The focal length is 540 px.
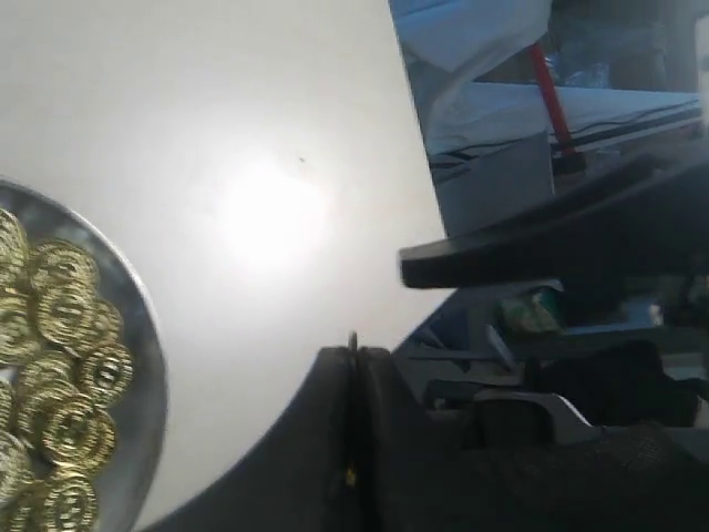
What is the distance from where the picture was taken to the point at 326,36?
2.116 feet

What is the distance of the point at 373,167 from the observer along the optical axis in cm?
69.8

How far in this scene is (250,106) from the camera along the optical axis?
0.482m

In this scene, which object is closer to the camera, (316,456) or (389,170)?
(316,456)

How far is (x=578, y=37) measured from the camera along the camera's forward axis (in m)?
2.403

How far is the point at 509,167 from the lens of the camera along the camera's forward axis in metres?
1.581

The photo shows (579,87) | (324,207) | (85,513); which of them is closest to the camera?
(85,513)

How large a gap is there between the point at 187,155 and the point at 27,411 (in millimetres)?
202

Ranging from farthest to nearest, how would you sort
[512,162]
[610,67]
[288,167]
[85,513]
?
1. [610,67]
2. [512,162]
3. [288,167]
4. [85,513]

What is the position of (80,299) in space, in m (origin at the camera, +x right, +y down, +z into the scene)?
(-0.144, 0.031, 0.291)

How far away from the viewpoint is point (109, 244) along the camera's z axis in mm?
307

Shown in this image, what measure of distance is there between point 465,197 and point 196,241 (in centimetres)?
135.0

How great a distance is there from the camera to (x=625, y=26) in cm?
233.9

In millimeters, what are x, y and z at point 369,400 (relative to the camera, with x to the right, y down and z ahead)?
(3, 27, 92)

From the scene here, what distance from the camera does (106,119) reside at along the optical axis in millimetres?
343

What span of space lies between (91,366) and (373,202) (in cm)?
43.5

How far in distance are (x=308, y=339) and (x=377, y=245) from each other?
7.87 inches

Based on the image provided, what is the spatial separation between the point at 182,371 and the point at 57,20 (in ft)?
0.742

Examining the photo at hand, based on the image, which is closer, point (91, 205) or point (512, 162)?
point (91, 205)

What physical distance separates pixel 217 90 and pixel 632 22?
242.1 centimetres

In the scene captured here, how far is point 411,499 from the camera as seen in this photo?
0.065 m

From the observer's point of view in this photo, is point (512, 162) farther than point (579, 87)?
No

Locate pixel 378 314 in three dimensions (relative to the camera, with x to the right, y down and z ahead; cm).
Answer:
(3.0, 8.4, 62.8)
